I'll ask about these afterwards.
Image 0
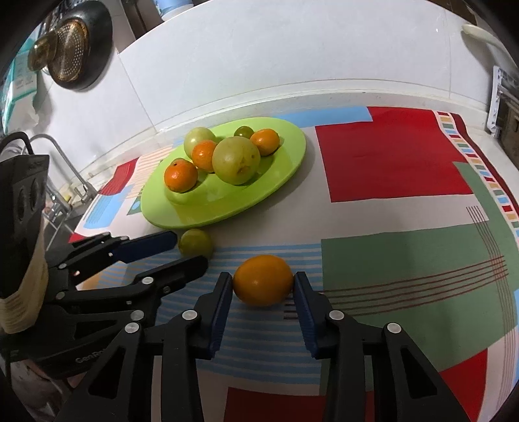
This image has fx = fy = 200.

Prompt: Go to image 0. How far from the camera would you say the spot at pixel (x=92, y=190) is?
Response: 0.356 m

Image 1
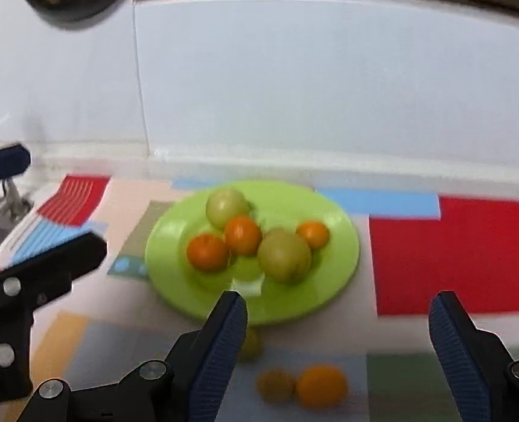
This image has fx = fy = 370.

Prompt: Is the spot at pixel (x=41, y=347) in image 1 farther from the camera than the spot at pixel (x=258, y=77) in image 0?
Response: yes

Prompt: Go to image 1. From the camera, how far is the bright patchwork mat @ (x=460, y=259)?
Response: 0.356 m

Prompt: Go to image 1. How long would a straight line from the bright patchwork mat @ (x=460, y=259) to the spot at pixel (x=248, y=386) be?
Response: 0.257 m

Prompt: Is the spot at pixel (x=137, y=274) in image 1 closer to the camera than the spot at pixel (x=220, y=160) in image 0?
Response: no

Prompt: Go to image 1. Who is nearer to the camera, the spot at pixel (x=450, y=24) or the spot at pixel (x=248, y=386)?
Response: the spot at pixel (x=248, y=386)

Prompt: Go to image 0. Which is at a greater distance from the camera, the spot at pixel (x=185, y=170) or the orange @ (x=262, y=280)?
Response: the spot at pixel (x=185, y=170)

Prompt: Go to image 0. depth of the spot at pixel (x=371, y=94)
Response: 0.230 m

